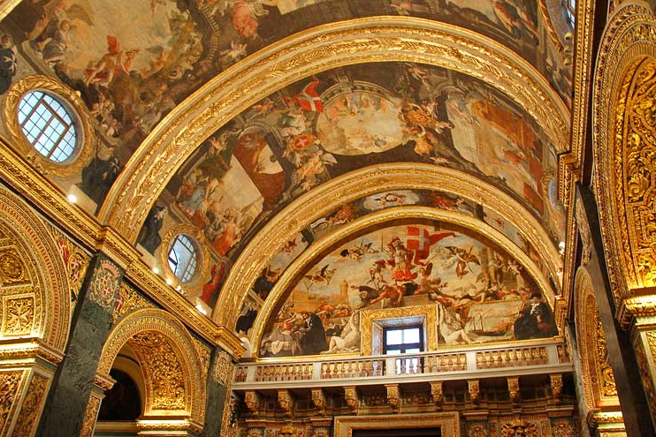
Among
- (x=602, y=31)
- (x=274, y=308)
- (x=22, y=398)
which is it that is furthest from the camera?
(x=274, y=308)

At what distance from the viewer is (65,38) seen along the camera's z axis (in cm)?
1066

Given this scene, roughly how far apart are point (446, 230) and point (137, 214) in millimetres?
9437

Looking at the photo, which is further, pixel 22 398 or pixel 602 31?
pixel 22 398

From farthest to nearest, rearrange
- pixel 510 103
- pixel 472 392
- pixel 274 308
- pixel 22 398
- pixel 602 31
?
pixel 274 308 > pixel 472 392 > pixel 510 103 > pixel 22 398 > pixel 602 31

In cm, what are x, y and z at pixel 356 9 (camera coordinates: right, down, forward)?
(63, -463, 1237)

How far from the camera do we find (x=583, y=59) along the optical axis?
22.2 ft

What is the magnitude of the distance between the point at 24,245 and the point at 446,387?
34.4 ft

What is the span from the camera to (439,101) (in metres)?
13.5

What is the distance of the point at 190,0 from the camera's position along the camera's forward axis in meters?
11.5

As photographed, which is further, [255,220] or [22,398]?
[255,220]

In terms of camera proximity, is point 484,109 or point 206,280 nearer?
point 484,109

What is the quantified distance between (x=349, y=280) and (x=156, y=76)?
8.67m

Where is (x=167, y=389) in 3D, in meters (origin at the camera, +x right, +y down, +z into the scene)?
(-4.04, 4.32, 14.02)

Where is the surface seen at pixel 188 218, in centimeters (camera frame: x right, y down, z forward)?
(-361, 0, 1445)

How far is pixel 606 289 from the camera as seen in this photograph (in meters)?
7.31

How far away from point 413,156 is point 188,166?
249 inches

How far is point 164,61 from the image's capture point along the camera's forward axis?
40.1ft

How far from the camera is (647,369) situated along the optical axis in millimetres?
6197

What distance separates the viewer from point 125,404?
16494 mm

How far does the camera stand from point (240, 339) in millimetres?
16462

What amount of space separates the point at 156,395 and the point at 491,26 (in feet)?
37.7

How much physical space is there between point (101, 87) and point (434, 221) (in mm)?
10537
